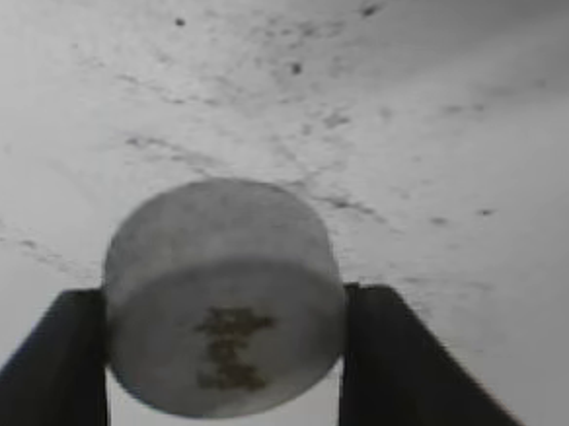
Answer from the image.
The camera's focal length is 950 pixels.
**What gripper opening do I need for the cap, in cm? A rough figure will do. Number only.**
3

